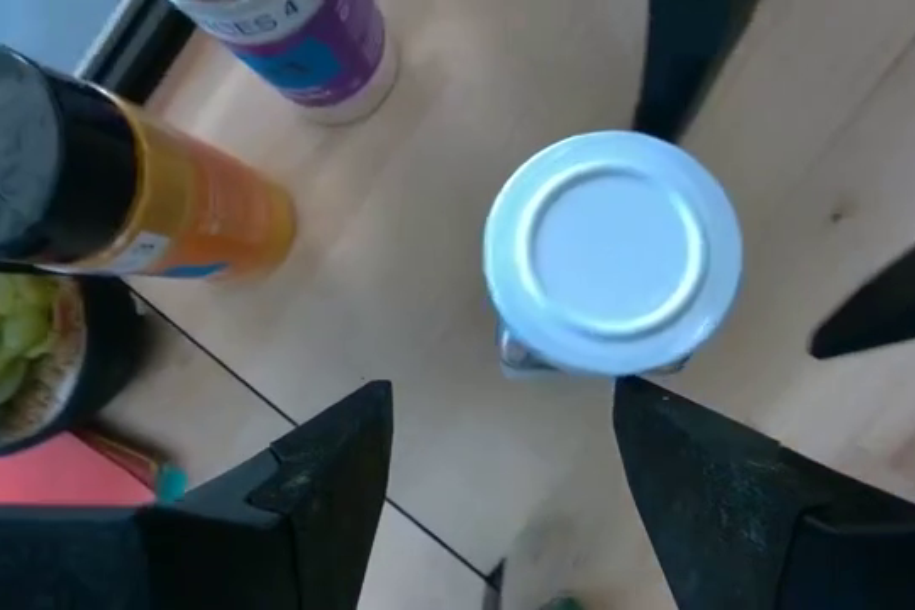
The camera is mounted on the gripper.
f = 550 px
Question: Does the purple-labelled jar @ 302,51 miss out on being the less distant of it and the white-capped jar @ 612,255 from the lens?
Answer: yes

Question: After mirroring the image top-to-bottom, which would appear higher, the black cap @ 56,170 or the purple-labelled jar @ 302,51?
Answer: the black cap

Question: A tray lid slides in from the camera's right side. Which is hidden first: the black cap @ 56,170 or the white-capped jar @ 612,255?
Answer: the white-capped jar

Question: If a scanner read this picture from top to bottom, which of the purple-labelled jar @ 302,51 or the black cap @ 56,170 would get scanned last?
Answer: the black cap

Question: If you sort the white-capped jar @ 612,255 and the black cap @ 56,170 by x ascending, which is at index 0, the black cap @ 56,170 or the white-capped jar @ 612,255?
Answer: the black cap

